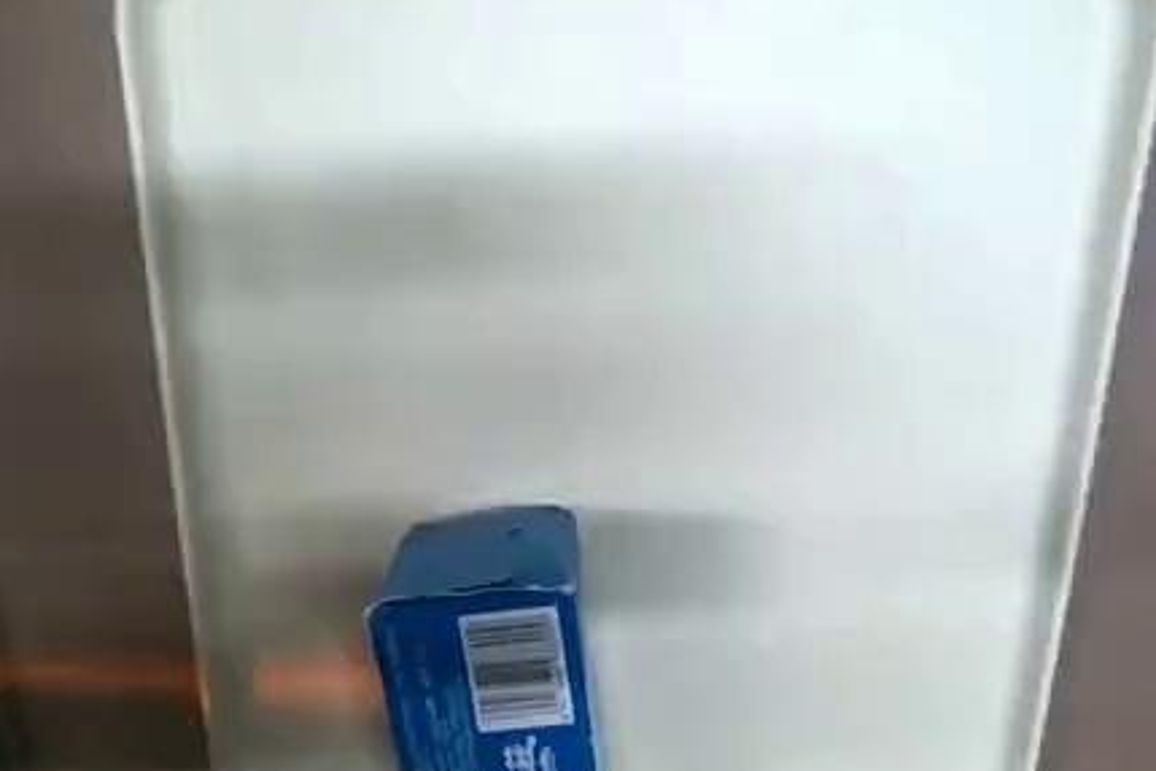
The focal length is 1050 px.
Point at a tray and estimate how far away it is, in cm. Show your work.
Position in the image: (683, 211)
Edge pixels: (175, 480), (1086, 470)
Span in the image = √((1086 - 175)² + (480 - 470)²) = 911 px
Physical span ≈ 27.2 cm
Distance from the camera = focal length × physical span / span in the image = 1050 × 27.2 / 911 = 31.4 cm
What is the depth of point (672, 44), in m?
0.271
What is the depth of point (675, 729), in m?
0.343
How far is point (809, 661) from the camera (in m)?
0.331
